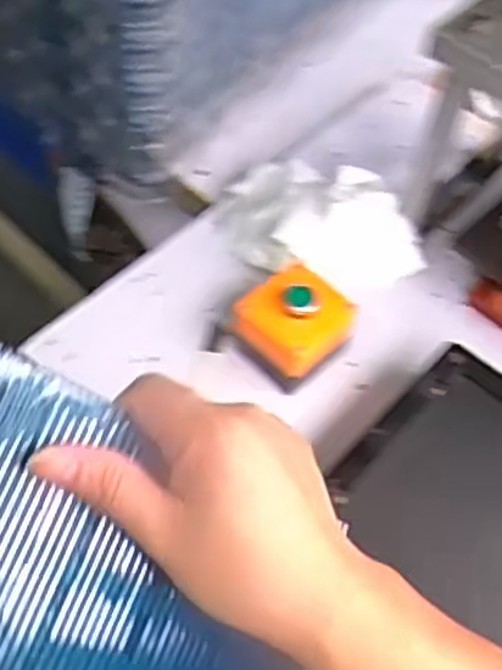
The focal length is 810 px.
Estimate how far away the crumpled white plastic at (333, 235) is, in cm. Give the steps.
Endpoints: (218, 202), (425, 261)
Actual span: about 20.4 cm
Apparent span = sqrt((425 - 218)^2 + (261 - 202)^2) = 215 px
Depth = focal length * actual span / apparent span = 810 * 20.4 / 215 = 76.9 cm
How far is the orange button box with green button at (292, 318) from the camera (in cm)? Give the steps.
Endpoints: (329, 283), (255, 358)
Actual span: about 8.9 cm
Apparent span = sqrt((329 - 255)^2 + (358 - 283)^2) = 105 px
Depth = focal length * actual span / apparent span = 810 * 8.9 / 105 = 68.7 cm
